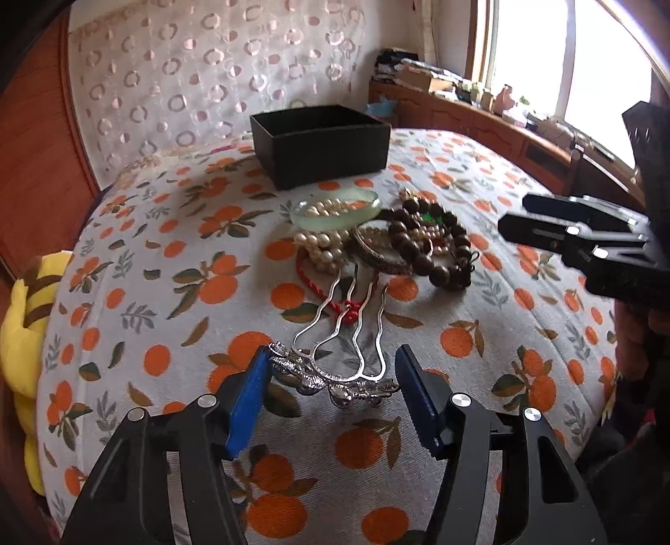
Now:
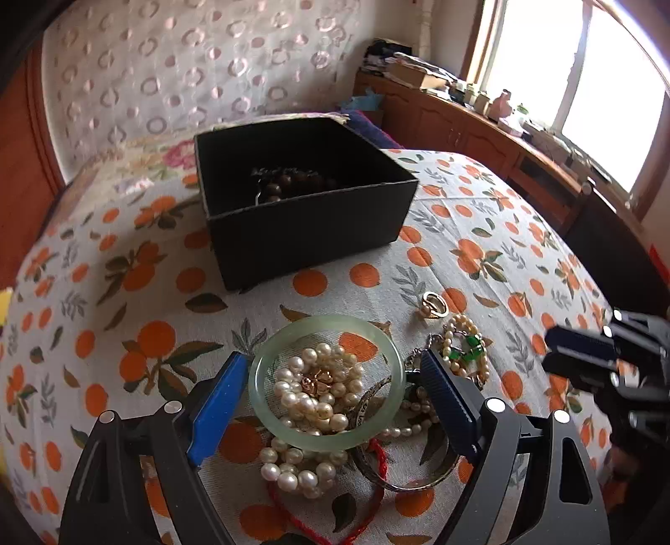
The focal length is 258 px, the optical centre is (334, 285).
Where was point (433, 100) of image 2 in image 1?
[441, 101]
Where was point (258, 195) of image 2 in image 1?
hidden
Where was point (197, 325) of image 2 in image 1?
[257, 204]
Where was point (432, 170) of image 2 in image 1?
[420, 139]
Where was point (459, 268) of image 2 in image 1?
[432, 183]
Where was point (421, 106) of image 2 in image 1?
[432, 108]
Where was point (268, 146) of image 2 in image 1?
[298, 123]
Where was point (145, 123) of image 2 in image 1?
[175, 137]
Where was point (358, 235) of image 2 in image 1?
[357, 159]
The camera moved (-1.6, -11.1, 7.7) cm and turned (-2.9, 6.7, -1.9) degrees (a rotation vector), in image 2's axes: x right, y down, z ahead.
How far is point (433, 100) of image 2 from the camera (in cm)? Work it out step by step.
In image 1: (441, 101)
Lens distortion: too large to triangulate
Estimated depth ≈ 117.0 cm
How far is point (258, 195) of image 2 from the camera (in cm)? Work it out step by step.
In image 1: hidden, so can't triangulate
Estimated depth ≈ 18.7 cm
